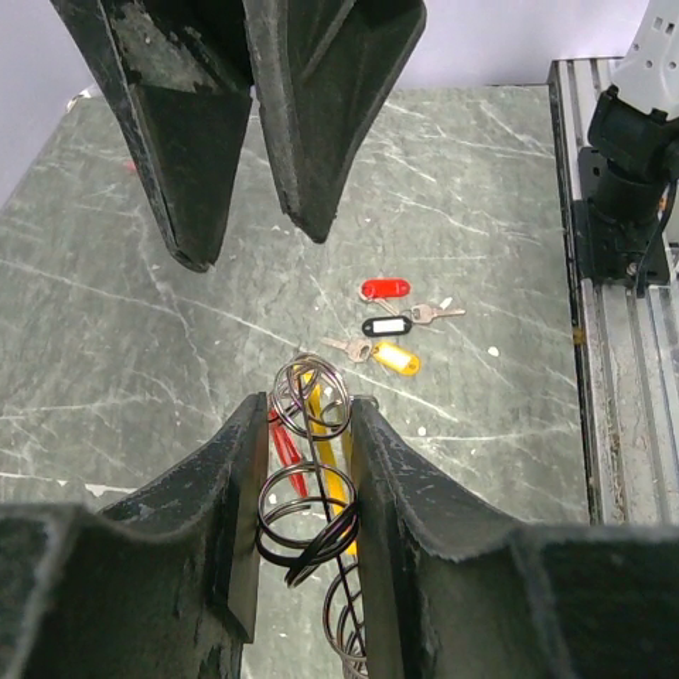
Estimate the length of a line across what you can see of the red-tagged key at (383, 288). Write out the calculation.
Actual span ≈ 5.0 cm
Edges: (361, 288), (409, 288)
Span in pixels = 409 - 361 = 48 px
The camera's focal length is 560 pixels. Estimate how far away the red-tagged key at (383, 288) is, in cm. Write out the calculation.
Distance from the camera = focal length * actual span / span in pixels = 560 * 5.0 / 48 = 58.3 cm
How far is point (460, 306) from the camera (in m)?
0.557
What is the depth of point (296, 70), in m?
0.120
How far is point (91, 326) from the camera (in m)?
0.609
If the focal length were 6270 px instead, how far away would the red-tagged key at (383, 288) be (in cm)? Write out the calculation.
Distance from the camera = focal length * actual span / span in pixels = 6270 * 5.0 / 48 = 653.1 cm
